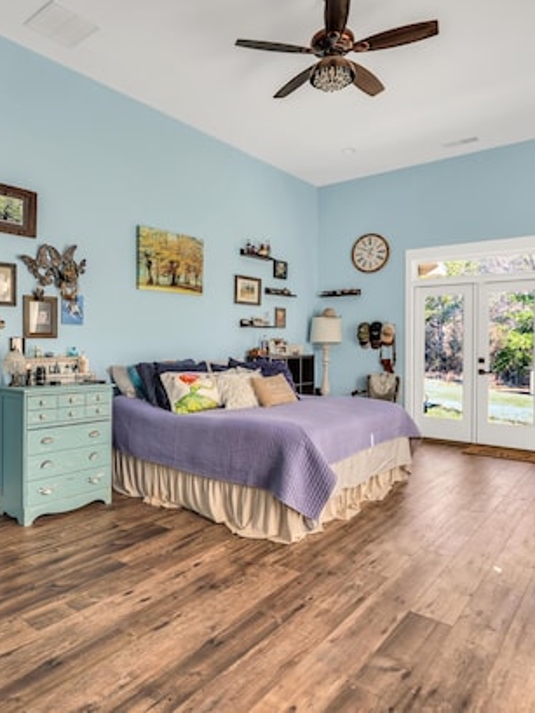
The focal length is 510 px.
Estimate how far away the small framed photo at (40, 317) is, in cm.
386.3
